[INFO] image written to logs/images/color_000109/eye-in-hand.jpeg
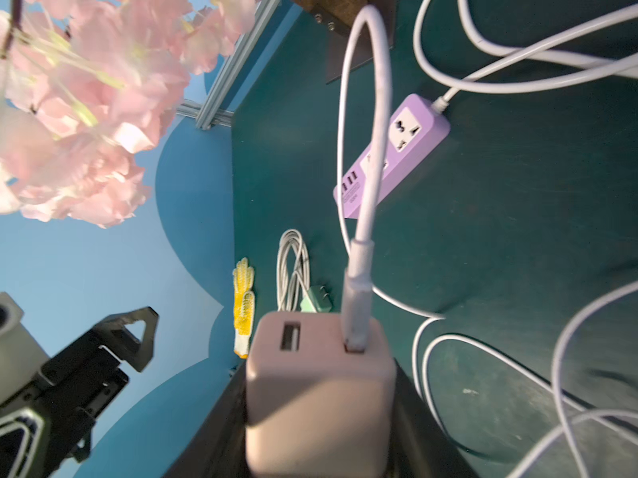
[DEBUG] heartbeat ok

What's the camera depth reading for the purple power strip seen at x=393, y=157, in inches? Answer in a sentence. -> The scene depth at the purple power strip seen at x=393, y=157 is 11.8 inches.
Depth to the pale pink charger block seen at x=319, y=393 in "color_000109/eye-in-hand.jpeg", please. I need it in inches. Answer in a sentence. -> The photo places the pale pink charger block seen at x=319, y=393 in "color_000109/eye-in-hand.jpeg" at a depth of 2.8 inches.
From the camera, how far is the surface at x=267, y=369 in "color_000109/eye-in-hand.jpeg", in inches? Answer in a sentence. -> From the lens, the surface at x=267, y=369 in "color_000109/eye-in-hand.jpeg" is about 2.8 inches away.
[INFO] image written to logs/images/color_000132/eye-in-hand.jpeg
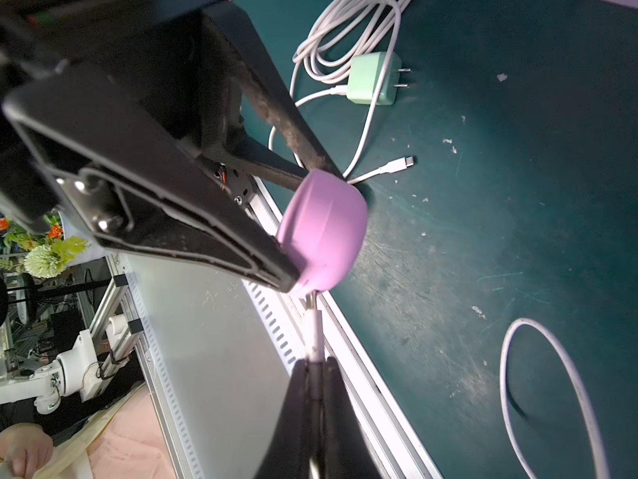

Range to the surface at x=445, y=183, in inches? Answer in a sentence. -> From the viewpoint of this photo, the surface at x=445, y=183 is 10.1 inches away.
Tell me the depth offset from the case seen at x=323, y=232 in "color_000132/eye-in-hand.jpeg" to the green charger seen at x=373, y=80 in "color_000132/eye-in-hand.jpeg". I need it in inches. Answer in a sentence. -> The green charger seen at x=373, y=80 in "color_000132/eye-in-hand.jpeg" is more remote from the camera than the case seen at x=323, y=232 in "color_000132/eye-in-hand.jpeg" by 6.8 inches.
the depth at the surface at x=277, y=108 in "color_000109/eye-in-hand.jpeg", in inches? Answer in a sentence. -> The distance between the lens and the surface at x=277, y=108 in "color_000109/eye-in-hand.jpeg" is 22.5 inches.
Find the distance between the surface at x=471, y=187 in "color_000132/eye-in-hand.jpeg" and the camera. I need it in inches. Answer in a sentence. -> Looking through the camera, the surface at x=471, y=187 in "color_000132/eye-in-hand.jpeg" is about 9.6 inches away.
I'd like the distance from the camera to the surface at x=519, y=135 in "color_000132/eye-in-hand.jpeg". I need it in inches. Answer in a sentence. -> The camera is separated from the surface at x=519, y=135 in "color_000132/eye-in-hand.jpeg" by 8.7 inches.
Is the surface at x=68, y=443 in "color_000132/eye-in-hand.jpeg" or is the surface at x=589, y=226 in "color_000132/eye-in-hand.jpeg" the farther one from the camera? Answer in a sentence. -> Given the surface at x=68, y=443 in "color_000132/eye-in-hand.jpeg" and the surface at x=589, y=226 in "color_000132/eye-in-hand.jpeg", the farther one from the lens is the surface at x=68, y=443 in "color_000132/eye-in-hand.jpeg".
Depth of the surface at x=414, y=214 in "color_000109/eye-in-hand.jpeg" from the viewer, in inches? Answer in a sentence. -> Looking through the camera, the surface at x=414, y=214 in "color_000109/eye-in-hand.jpeg" is about 12.3 inches away.
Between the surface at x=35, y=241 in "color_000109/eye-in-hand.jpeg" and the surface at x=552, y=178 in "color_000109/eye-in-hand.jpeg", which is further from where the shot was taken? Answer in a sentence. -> Of the surface at x=552, y=178 in "color_000109/eye-in-hand.jpeg" and the surface at x=35, y=241 in "color_000109/eye-in-hand.jpeg", the more distant from the viewpoint is the surface at x=35, y=241 in "color_000109/eye-in-hand.jpeg".
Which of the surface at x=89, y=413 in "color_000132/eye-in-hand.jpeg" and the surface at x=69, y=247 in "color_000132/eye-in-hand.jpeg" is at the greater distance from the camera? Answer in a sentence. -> Of the two, the surface at x=89, y=413 in "color_000132/eye-in-hand.jpeg" and the surface at x=69, y=247 in "color_000132/eye-in-hand.jpeg", the farther is the surface at x=89, y=413 in "color_000132/eye-in-hand.jpeg".
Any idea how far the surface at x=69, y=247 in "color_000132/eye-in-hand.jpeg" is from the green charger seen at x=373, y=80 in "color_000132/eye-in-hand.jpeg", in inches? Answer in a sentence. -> The distance separating the surface at x=69, y=247 in "color_000132/eye-in-hand.jpeg" and the green charger seen at x=373, y=80 in "color_000132/eye-in-hand.jpeg" is roughly 26.2 inches.
